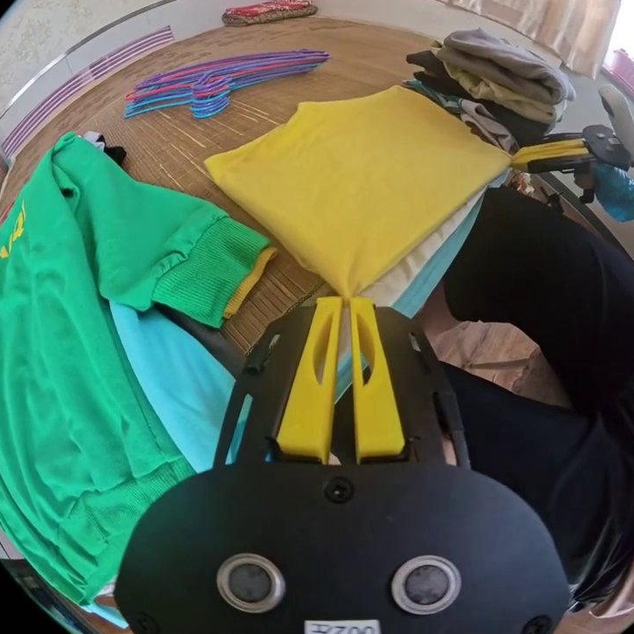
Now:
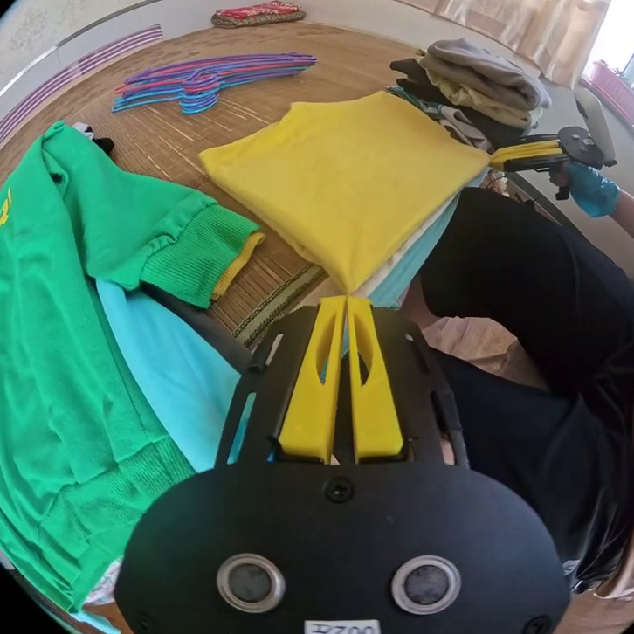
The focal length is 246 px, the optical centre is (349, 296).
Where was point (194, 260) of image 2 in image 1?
[205, 280]
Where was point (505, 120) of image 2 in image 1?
[529, 114]
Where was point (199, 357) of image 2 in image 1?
[212, 380]
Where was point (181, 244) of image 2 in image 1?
[191, 263]
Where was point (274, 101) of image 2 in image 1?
[287, 101]
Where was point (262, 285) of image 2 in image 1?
[275, 302]
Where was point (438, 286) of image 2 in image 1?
[459, 289]
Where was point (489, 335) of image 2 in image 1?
[512, 338]
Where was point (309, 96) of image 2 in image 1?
[321, 94]
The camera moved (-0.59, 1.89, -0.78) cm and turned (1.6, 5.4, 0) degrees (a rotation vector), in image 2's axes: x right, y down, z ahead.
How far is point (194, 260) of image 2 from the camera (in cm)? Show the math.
Match in image 1: (205, 280)
Lens distortion: too large to triangulate
Estimated depth: about 16.2 cm
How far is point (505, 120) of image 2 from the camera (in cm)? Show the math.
Match in image 1: (529, 114)
Lens distortion: too large to triangulate
Estimated depth: about 33.1 cm
